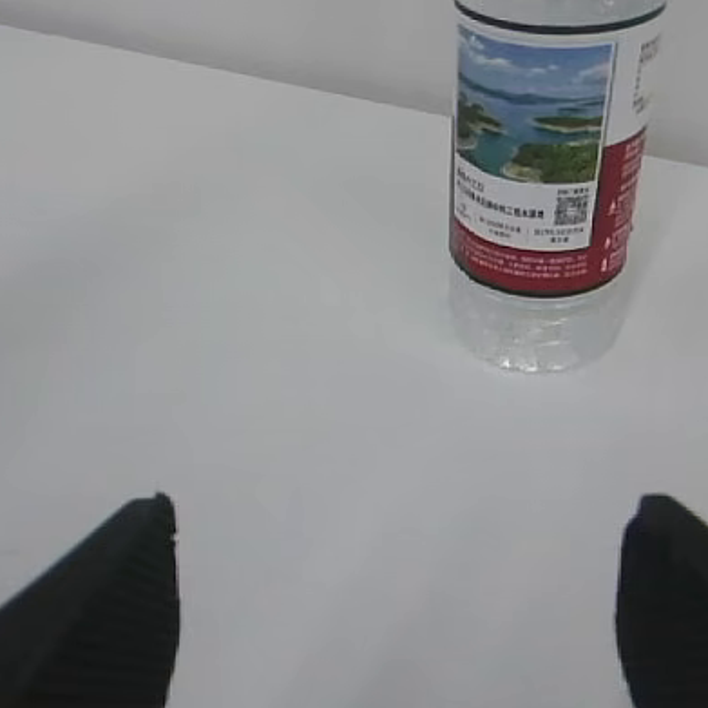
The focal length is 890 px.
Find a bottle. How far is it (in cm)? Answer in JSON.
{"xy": [560, 31], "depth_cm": 24.3}
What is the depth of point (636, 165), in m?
0.281
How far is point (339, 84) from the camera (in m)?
0.531
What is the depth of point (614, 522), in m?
0.266
